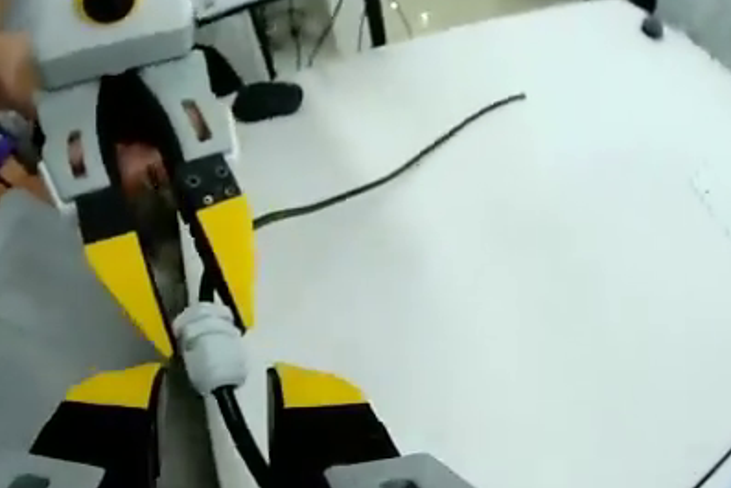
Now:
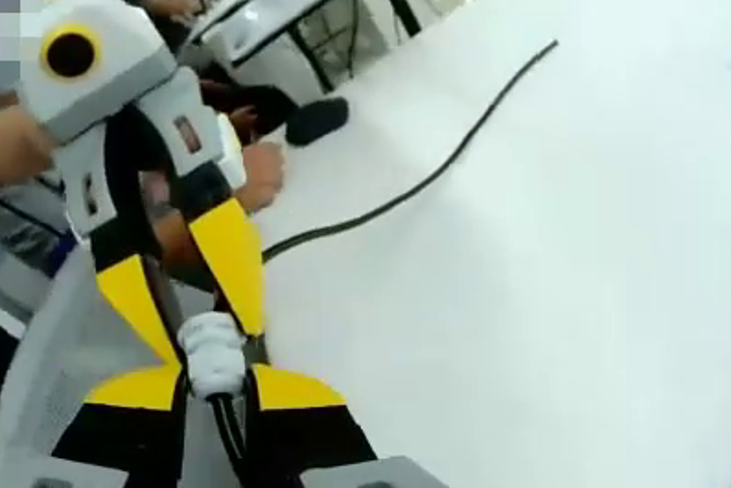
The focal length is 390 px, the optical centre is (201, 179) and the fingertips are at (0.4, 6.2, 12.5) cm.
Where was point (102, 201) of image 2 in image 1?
[91, 165]
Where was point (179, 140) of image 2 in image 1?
[187, 124]
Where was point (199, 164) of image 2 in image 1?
[208, 154]
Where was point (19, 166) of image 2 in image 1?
out of view
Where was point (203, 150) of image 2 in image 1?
[212, 140]
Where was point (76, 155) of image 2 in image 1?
[63, 106]
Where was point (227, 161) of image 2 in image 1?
[234, 156]
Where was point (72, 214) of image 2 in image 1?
[52, 170]
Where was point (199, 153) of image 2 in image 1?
[209, 143]
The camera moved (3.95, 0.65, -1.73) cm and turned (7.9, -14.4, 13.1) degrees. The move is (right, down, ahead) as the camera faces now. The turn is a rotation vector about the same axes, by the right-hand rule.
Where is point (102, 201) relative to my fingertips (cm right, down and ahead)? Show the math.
Match in image 1: (91, 165)
Lens distortion: small
Corrected for the turn = (91, 165) rotated by (-7.9, 14.4, -13.1) degrees = (196, 232)
Disparity in x = 196 - 102 = 94 px
Pixels from centre = 196 - 201 = -5 px
Depth = (focal length * move right - pixels from centre * move ahead) / disparity = (390 * 3.95 - (-5) * (-1.73)) / 94 = (1540.5 - 8.65) / 94 = 1531.85 / 94 = 16.3 cm
Right of the camera = (x - centre x) * depth / focal length = (102 - 201) * 16.3 / 390 = -4.1 cm
Down from the camera = (y - centre y) * depth / focal length = (201 - 179) * 16.3 / 390 = 0.9 cm
From the fingertips = (right, down, depth) - fingertips = (-4.1, 0.9, 16.3) - (0.4, 6.2, 12.5) = (-4.5, -5.3, 3.8) cm
Would the fingertips close on that exact spot? no
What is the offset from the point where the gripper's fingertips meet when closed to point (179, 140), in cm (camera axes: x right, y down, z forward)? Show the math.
Match in image 1: (187, 124)
Lens distortion: small
Corrected for the turn = (187, 124) rotated by (-7.9, 14.4, -13.1) degrees = (279, 171)
Disparity in x = 279 - 179 = 100 px
Pixels from centre = 279 - 201 = 78 px
Depth = (focal length * move right - pixels from centre * move ahead) / disparity = (390 * 3.95 - 78 * (-1.73)) / 100 = (1540.5 - (-134.94)) / 100 = 1675.44 / 100 = 16.8 cm
Right of the camera = (x - centre x) * depth / focal length = (179 - 201) * 16.8 / 390 = -0.9 cm
Down from the camera = (y - centre y) * depth / focal length = (140 - 179) * 16.8 / 390 = -1.7 cm
From the fingertips = (right, down, depth) - fingertips = (-0.9, -1.7, 16.8) - (0.4, 6.2, 12.5) = (-1.3, -7.9, 4.3) cm
Would the fingertips close on that exact spot? no
